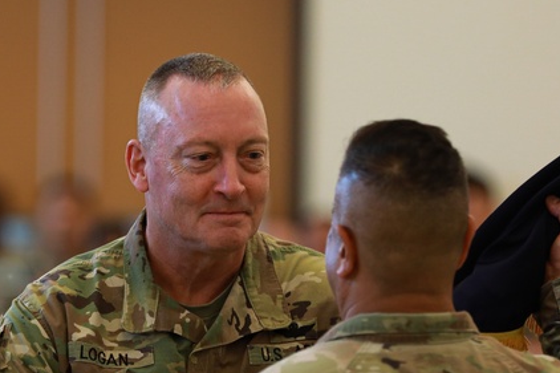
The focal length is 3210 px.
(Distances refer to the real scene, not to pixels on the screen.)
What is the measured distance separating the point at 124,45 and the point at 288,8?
83 cm

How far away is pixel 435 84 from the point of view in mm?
14262

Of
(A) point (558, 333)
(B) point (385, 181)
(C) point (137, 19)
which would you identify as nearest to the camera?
(B) point (385, 181)

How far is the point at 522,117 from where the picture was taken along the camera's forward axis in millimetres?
13431

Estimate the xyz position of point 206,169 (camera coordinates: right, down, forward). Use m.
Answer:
(-0.12, -0.03, 5.31)

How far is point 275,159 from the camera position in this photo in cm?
1525

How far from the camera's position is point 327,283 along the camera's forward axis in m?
5.61

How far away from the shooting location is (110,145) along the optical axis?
15581 millimetres

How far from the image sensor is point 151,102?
5.52 m

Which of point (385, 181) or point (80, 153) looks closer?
point (385, 181)

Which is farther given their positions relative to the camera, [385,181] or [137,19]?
[137,19]

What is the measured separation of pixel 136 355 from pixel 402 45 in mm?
9280

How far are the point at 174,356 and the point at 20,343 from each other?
0.88ft

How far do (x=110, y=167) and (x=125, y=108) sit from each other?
300mm

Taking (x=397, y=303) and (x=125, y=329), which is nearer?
(x=397, y=303)

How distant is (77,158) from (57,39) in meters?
0.59

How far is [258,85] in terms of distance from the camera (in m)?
15.2

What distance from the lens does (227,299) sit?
5.43m

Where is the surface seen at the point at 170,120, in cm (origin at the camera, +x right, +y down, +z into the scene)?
(-18, -11, 539)

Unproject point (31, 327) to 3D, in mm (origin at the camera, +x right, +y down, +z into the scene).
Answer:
(-413, 233, 5317)

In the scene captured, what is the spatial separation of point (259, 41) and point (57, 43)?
1.01m

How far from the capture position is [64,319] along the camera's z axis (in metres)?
5.38

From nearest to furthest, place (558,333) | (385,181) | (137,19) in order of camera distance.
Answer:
1. (385,181)
2. (558,333)
3. (137,19)
